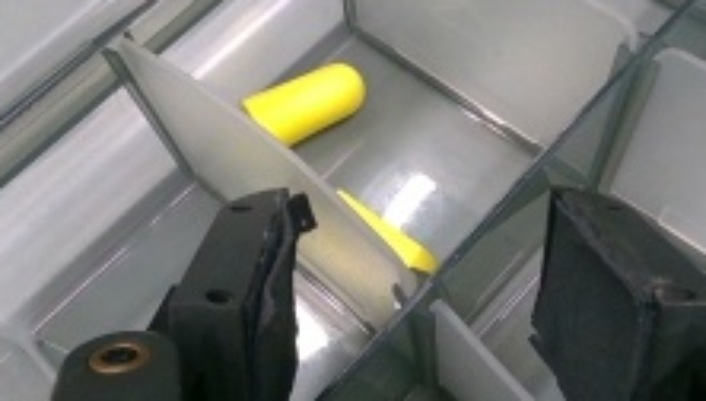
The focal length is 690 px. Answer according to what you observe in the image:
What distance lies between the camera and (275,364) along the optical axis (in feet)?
0.232

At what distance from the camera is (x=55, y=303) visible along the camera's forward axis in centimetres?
13.5

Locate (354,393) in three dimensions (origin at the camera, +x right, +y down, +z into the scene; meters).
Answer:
(0.000, 0.024, 0.086)

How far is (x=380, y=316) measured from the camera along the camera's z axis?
0.115m

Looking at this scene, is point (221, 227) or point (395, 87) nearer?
point (221, 227)

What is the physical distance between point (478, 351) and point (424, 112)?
0.074 metres

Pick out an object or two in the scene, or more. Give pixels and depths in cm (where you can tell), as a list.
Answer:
- thin divider wall (224,151)
- yellow earplug (306,103): 13.7 cm

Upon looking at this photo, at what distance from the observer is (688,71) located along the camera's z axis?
93 millimetres

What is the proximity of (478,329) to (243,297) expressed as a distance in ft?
0.222

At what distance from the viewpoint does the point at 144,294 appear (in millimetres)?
133

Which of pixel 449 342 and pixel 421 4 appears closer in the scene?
pixel 449 342

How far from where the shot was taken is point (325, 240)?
0.108m

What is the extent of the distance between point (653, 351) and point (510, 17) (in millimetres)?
69

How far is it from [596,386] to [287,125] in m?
0.083

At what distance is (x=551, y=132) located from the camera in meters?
0.129

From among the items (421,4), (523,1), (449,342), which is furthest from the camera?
(421,4)

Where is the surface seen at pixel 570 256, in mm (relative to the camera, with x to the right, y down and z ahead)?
(24, 6, 76)

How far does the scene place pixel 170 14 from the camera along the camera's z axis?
4.59 inches
